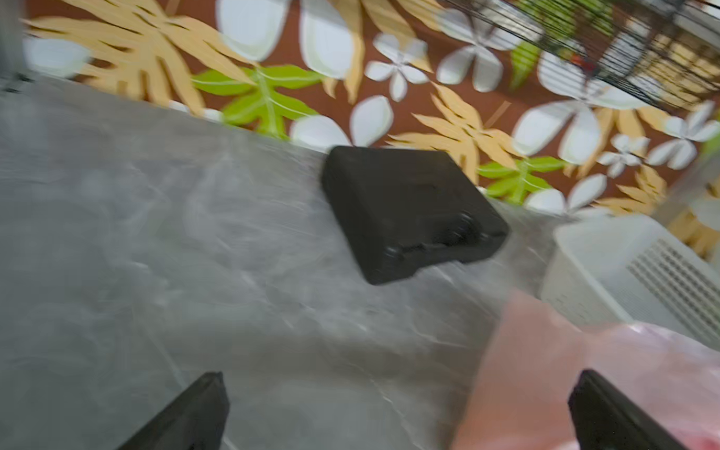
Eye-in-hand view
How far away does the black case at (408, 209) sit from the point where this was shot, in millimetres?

Around 435 millimetres.

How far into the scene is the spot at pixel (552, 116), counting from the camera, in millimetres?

Around 596 millimetres.

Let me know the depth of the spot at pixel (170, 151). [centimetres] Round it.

Around 46 centimetres.

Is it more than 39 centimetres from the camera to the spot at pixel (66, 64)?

Yes.

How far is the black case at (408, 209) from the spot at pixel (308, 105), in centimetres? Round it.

Around 25 centimetres.

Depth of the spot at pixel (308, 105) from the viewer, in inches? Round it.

Around 22 inches.

